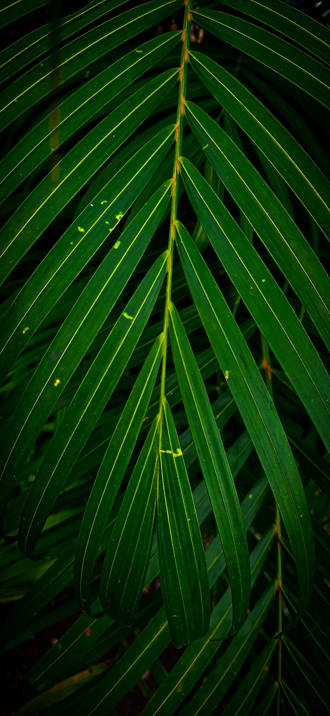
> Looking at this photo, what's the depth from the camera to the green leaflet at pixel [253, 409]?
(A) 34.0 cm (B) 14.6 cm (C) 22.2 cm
(A)
